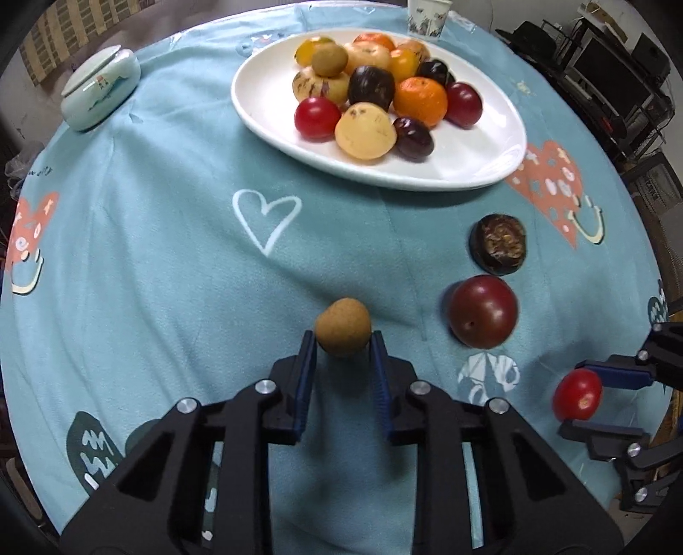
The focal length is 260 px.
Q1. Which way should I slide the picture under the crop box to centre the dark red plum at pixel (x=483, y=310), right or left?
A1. Left

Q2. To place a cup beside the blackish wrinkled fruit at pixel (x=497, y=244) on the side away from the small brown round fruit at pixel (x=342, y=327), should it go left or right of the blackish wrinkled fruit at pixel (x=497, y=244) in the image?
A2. Right

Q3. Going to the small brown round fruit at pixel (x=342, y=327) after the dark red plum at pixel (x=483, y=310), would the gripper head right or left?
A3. Left

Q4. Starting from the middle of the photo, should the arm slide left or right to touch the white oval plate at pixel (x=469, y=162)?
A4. Right

